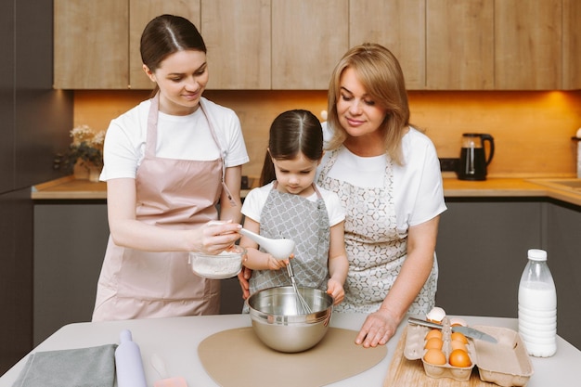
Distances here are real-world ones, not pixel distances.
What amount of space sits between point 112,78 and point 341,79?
6.18ft

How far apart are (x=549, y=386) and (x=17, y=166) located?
94.7 inches

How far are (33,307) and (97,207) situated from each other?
58 centimetres

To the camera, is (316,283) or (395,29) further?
(395,29)

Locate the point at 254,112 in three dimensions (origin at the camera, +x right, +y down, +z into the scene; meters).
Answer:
(-0.21, -0.47, 3.39)

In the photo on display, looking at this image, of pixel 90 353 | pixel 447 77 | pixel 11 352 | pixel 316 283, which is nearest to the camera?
pixel 90 353

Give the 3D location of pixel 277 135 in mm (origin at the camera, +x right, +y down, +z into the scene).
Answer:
(-34, -146, 1471)

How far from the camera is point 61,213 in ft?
9.24

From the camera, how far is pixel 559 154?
3.45m

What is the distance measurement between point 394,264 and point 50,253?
187 cm

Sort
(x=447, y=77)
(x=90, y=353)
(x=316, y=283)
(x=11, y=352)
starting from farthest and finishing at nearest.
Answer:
1. (x=447, y=77)
2. (x=11, y=352)
3. (x=316, y=283)
4. (x=90, y=353)

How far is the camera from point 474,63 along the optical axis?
3.11m

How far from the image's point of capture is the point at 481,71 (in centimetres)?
312

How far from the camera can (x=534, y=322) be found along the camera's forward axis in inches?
45.2

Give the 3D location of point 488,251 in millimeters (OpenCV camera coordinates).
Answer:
(986, 286, 2922)

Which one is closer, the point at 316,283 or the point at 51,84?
the point at 316,283

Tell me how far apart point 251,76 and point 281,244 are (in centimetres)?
198

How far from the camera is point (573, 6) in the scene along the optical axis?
10.1 feet

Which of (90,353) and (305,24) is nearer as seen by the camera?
(90,353)

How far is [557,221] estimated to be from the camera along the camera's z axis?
9.15 feet

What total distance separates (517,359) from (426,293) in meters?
0.63

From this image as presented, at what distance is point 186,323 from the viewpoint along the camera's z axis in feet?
4.37

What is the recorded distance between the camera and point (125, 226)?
4.66ft
